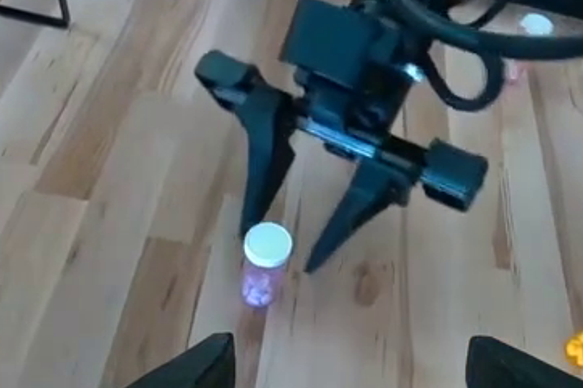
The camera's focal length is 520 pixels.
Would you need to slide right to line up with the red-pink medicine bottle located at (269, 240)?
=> No.
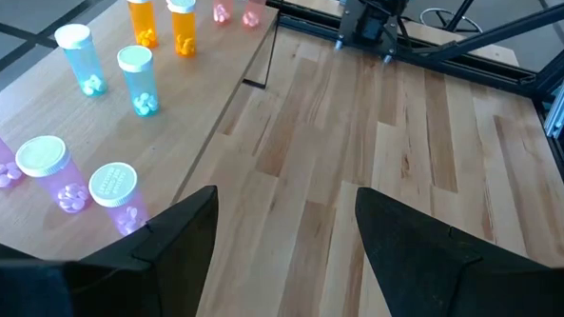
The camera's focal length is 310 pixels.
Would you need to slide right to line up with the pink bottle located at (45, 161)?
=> No.
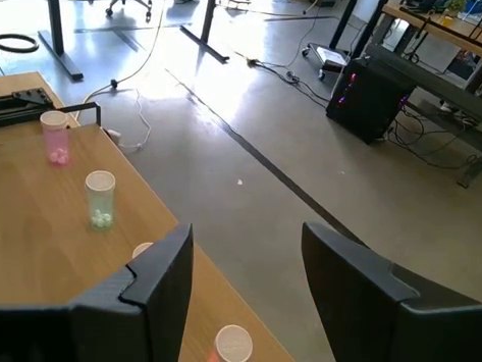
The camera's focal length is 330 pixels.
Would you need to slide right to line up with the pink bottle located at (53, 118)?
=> No.
